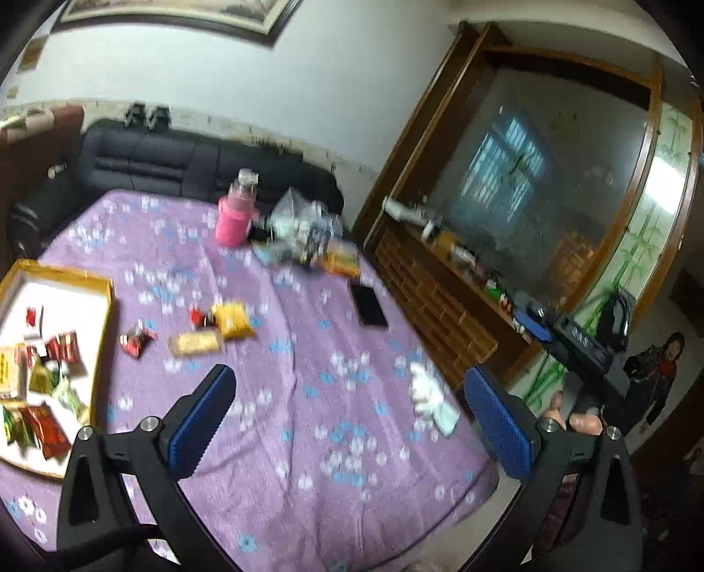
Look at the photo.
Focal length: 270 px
> Compute the depth of the point at <386, 218> in camera coordinates.
about 162.2 centimeters
> I want to know how far the point at <565, 169> is from the camera.
about 90.7 centimeters
> Where along the depth axis is the point at <225, 218>, counting from the camera?
about 56.5 centimeters
> Is the point at <481, 118> more remote from the camera than the point at <340, 213>?
nope
> Which is nearer in depth, the point at <332, 306> or the point at <522, 282>?
the point at <332, 306>
